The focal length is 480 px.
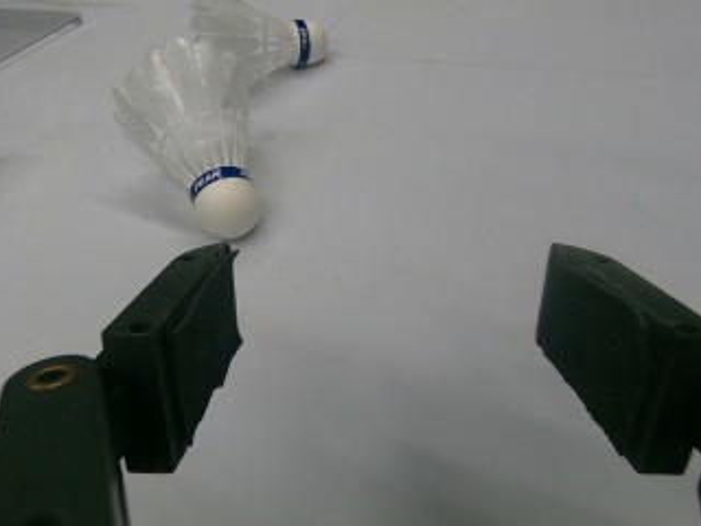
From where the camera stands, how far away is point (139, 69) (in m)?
0.195

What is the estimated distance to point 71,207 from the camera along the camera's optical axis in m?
0.229

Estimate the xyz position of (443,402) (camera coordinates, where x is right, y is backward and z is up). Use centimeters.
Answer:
(2.7, -14.0, -4.1)

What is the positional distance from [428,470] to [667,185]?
153mm

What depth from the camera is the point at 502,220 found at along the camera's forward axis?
0.188 meters

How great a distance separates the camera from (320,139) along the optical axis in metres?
0.243

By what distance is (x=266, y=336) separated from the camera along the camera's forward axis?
16.3cm

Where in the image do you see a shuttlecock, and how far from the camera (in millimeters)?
(198,132), 193 millimeters

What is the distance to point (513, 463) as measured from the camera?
126 millimetres

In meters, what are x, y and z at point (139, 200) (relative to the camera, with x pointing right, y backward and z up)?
(-0.101, -0.226, 0.030)

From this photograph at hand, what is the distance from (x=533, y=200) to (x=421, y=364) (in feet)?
0.295

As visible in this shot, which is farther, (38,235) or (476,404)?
(38,235)

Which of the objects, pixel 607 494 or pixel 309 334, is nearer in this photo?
pixel 607 494

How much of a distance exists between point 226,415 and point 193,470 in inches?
0.69

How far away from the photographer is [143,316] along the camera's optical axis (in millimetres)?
70

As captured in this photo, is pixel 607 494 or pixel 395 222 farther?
pixel 395 222

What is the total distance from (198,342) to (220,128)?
5.50 inches

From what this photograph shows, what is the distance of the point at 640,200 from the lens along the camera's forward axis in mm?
188
